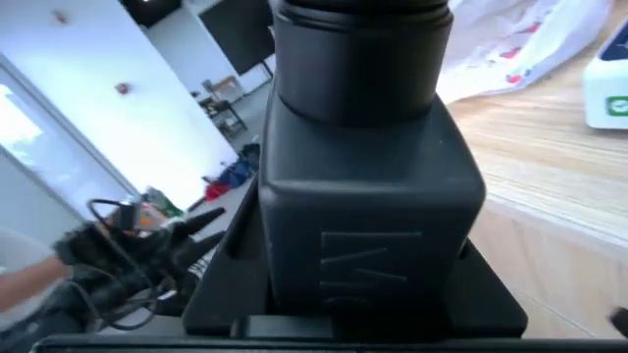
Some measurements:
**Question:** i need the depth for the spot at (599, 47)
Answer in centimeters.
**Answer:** 37.5

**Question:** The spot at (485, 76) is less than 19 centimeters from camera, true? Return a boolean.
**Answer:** false

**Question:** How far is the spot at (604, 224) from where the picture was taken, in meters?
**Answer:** 0.222

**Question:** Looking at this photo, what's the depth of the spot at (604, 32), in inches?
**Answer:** 15.5

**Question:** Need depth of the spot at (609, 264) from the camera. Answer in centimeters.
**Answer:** 21.4

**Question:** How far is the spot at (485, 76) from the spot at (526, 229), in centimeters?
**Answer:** 29.0

